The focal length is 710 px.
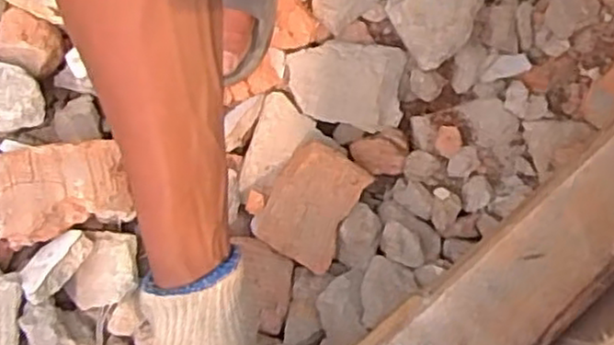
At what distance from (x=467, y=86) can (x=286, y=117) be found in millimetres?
144

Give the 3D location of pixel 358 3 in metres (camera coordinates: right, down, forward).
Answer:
(0.040, -0.131, 0.551)

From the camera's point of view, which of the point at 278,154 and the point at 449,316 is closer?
the point at 449,316

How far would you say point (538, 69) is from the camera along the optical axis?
55.1cm

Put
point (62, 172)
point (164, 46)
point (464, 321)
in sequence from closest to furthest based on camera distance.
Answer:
point (164, 46)
point (464, 321)
point (62, 172)

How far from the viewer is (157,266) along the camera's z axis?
375mm

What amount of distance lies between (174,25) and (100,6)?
0.113 ft

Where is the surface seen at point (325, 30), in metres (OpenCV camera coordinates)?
(0.015, -0.113, 0.571)

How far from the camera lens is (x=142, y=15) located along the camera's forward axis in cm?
32.2

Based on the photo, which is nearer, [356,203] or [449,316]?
[449,316]

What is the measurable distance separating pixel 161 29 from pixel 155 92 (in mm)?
30

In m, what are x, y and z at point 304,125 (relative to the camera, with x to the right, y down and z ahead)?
(-0.002, -0.036, 0.551)

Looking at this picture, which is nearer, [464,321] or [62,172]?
[464,321]

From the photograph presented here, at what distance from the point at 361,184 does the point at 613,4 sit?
0.24 meters

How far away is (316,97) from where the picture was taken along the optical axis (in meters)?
0.55

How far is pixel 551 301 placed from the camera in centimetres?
38.5

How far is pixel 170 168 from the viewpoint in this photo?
0.36 m

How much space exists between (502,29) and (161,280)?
1.082 feet

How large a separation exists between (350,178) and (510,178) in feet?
0.41

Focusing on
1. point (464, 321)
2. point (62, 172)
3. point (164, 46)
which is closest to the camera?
point (164, 46)

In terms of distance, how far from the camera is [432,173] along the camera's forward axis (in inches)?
21.40

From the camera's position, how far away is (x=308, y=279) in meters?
0.54

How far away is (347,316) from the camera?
502mm
